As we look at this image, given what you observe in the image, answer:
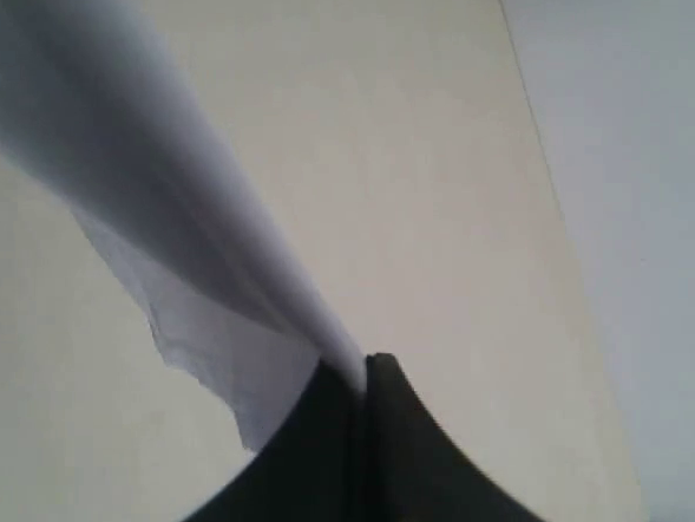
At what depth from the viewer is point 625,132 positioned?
51.4 cm

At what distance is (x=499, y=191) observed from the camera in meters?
0.610

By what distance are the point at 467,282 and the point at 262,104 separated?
0.875 feet

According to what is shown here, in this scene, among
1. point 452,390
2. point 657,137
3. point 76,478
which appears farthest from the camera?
point 452,390

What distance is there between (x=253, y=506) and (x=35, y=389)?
382mm

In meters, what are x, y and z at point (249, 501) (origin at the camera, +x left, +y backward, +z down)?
(0.011, -0.069, 0.028)

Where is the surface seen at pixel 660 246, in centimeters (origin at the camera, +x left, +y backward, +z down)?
(-28.4, -52.9, -1.4)

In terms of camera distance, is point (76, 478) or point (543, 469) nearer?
point (76, 478)

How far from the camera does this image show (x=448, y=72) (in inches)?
22.87

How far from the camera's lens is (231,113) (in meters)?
0.454

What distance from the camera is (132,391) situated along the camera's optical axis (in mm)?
423

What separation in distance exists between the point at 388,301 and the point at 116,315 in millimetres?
232

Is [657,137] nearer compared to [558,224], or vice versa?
[657,137]

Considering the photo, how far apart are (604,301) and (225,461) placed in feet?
1.347

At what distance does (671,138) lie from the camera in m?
0.481

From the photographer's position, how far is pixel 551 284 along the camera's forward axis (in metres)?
0.644

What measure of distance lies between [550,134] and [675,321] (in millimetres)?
215

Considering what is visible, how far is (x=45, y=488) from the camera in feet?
1.293

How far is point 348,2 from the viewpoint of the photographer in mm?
522

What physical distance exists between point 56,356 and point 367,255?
25.6 centimetres

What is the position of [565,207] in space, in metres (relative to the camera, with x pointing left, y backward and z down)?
(-0.230, -0.609, -0.057)

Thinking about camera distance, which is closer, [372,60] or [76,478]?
[76,478]

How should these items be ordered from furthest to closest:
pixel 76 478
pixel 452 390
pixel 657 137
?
pixel 452 390 > pixel 657 137 > pixel 76 478
